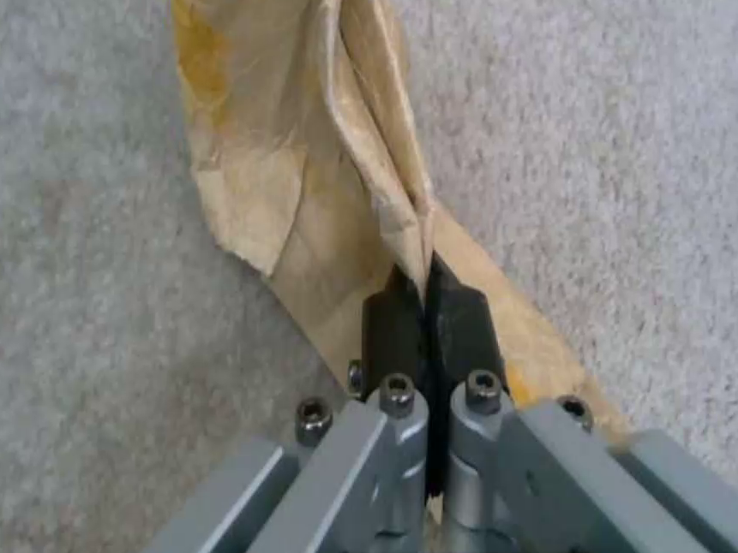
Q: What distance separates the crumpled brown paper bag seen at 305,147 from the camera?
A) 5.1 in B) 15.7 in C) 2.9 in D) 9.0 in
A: A)
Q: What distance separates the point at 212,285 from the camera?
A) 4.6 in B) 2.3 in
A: A)
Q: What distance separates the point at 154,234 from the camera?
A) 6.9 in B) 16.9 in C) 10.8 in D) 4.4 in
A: D)
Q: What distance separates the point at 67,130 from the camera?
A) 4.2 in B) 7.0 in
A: A)
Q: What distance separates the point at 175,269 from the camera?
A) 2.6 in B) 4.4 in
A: B)
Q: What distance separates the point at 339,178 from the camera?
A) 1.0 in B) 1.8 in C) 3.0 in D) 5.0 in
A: D)
